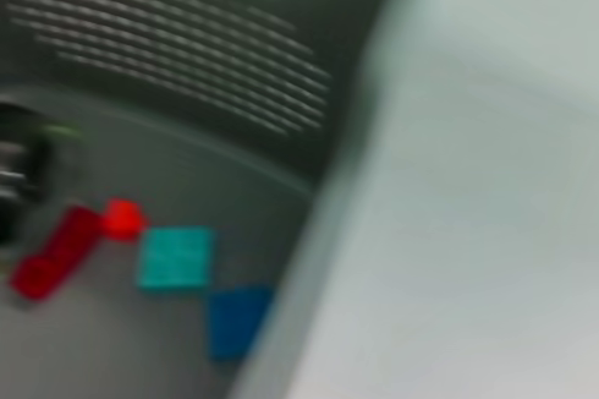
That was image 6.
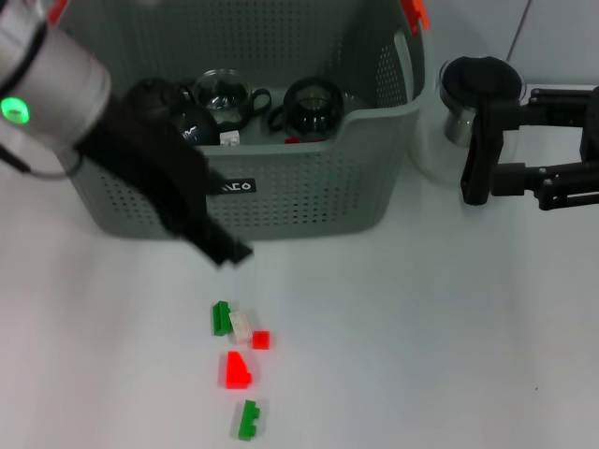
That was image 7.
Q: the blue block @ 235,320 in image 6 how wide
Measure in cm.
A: 2.5 cm
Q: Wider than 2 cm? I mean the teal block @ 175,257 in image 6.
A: yes
